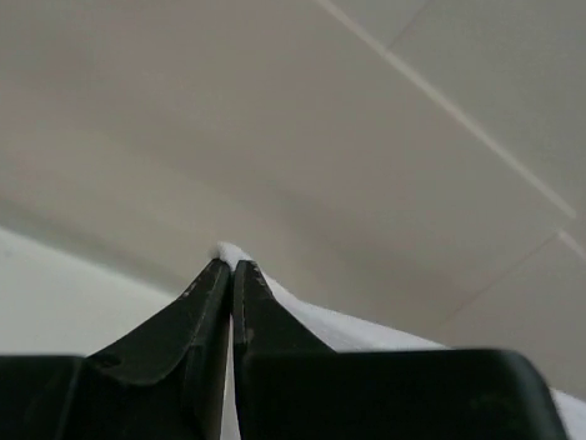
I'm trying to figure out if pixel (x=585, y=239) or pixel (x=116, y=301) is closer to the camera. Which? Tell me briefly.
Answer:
Going with pixel (x=116, y=301).
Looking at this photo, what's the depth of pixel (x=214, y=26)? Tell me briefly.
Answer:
About 63.7 centimeters.
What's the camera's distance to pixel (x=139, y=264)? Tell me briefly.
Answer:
The depth is 84.4 centimeters.
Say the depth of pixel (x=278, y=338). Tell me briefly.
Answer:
Roughly 8.6 centimeters.
